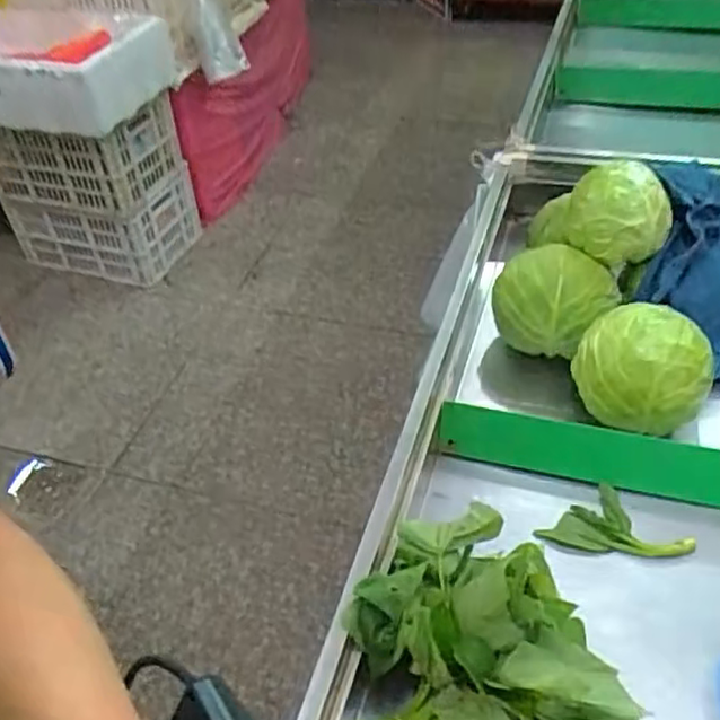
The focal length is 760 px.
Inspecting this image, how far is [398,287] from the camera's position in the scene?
2.045 m

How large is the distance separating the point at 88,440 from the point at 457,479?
1168 millimetres

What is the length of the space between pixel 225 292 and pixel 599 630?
5.380 ft

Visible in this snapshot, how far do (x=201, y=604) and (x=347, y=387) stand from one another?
583mm

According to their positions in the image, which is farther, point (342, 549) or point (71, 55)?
point (71, 55)

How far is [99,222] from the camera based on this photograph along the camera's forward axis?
2.030 meters

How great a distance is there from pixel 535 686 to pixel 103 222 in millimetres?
1807

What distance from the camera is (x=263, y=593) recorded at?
1.486m

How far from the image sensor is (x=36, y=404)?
1.728 m

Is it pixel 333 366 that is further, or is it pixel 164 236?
pixel 164 236

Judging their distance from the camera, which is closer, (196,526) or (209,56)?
(196,526)

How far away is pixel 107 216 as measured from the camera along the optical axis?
78.01 inches

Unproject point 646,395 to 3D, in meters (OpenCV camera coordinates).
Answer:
(0.283, 0.035, 0.750)

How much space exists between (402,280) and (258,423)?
592 mm

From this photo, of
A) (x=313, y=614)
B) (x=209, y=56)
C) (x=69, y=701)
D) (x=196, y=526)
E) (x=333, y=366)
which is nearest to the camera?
(x=69, y=701)

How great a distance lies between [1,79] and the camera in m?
1.721

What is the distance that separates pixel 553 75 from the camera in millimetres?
1413

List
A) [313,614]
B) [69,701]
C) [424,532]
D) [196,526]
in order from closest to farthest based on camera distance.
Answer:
[69,701]
[424,532]
[313,614]
[196,526]

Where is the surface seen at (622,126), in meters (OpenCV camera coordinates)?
(0.454, -0.403, 1.311)

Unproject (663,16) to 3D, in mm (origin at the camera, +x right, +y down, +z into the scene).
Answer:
(573, -650, 1432)

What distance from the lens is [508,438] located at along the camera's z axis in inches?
31.32

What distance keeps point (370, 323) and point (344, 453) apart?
41.7cm

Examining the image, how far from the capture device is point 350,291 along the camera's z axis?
7.031 ft
